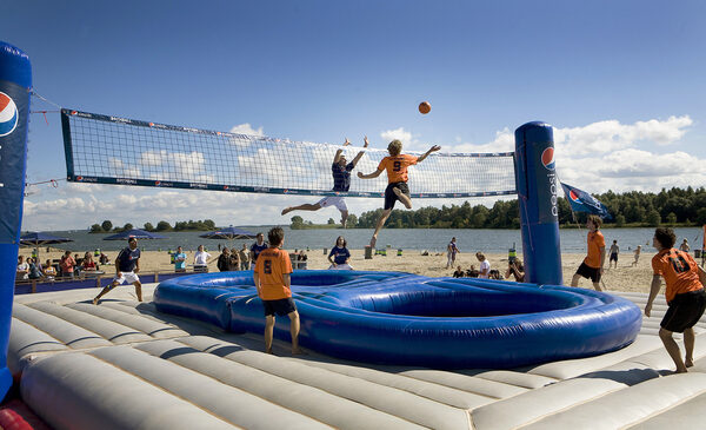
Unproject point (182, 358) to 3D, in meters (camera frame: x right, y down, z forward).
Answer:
(-1.52, 1.29, 4.04)

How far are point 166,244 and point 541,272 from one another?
78446 millimetres

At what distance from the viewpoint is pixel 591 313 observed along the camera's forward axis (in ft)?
13.7

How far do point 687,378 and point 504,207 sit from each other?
1990 inches

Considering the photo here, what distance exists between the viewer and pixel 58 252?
4175 cm

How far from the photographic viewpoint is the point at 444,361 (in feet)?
12.6

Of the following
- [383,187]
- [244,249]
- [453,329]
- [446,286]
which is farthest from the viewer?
[244,249]

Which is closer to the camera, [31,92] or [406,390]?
[406,390]

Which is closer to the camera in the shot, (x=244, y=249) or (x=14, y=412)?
(x=14, y=412)

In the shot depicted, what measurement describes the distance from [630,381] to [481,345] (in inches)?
42.3

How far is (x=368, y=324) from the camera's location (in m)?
4.07

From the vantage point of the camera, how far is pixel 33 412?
3.77m

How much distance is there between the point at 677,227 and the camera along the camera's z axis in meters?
67.0

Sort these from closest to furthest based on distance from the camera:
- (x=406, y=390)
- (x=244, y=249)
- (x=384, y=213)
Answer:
(x=406, y=390)
(x=384, y=213)
(x=244, y=249)

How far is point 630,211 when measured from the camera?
213 feet

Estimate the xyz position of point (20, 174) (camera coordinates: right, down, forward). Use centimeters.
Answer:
(-292, -35, 396)

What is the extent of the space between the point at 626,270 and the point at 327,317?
1658cm

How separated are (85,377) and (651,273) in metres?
17.1

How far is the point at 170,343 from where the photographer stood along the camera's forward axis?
4.61 metres

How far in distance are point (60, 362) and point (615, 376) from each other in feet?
14.9

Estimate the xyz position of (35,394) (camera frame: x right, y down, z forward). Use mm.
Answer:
(-2662, 1501, 3787)

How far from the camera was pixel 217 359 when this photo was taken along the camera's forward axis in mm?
3928
